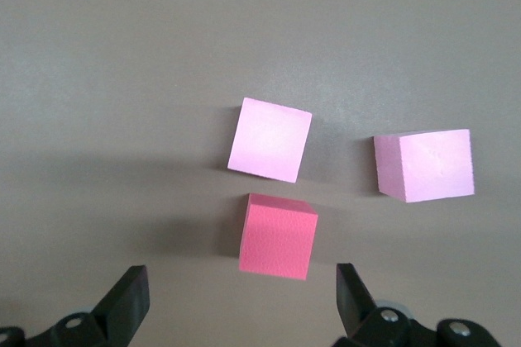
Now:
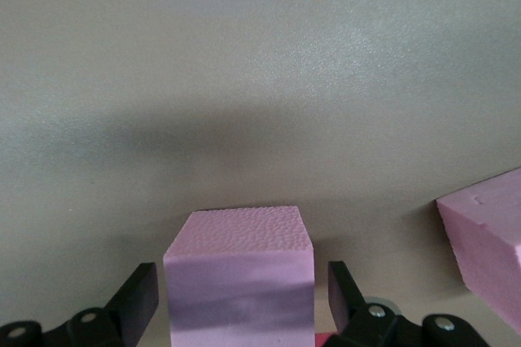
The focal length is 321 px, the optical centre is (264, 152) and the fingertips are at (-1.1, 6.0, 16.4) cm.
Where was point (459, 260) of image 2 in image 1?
[379, 178]
